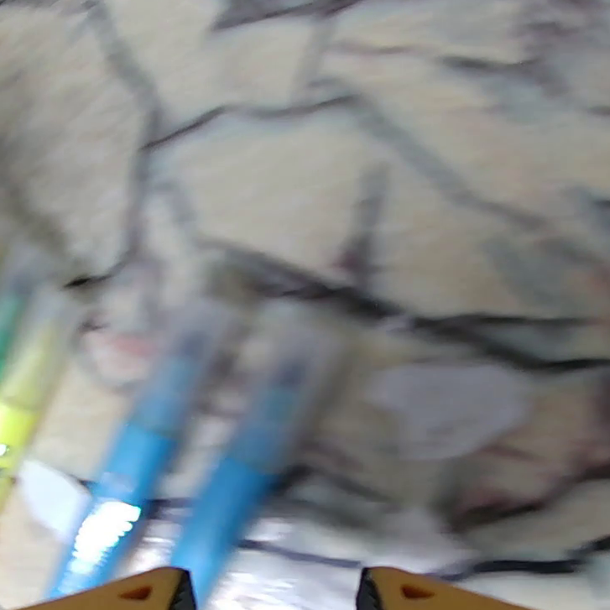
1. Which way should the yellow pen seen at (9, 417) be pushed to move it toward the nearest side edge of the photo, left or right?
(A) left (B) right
(A)
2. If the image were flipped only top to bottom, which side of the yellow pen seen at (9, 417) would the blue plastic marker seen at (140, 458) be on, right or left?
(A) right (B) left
(A)
